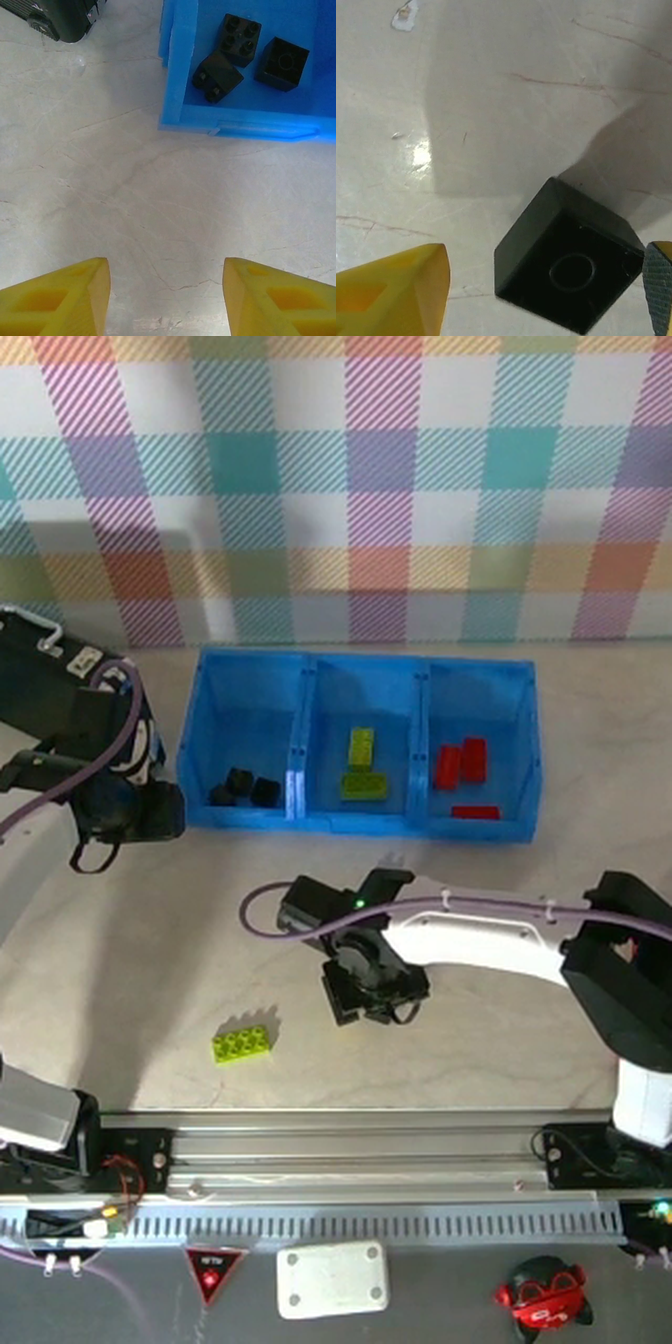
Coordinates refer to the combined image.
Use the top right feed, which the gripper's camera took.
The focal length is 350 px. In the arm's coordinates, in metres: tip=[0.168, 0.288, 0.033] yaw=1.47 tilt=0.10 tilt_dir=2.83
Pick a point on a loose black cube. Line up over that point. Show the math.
Loose black cube: at (567, 266)
Where the gripper would land: (546, 259)
Error right in the picture ~ 0.005 m
Error up in the picture ~ -0.004 m
Picture right, in the arm's axes = (cos(yaw), sin(yaw)) = (cos(1.47), sin(1.47)) = (0.101, 0.995)
Picture up, in the arm's axes = (-sin(yaw), cos(yaw)) = (-0.995, 0.101)
Move = error right * picture right + error up * picture up = 0.005 * (0.101, 0.995) + (-0.004) * (-0.995, 0.101) = (0.004, 0.005) m
New position = tip + move = (0.168, 0.288) + (0.004, 0.005) = (0.172, 0.293) m
Distance to move = sqrt(0.004**2 + 0.005**2) = 0.006 m
Lined up to begin with (within 0.02 m)? 0.006 < 0.02, so yes
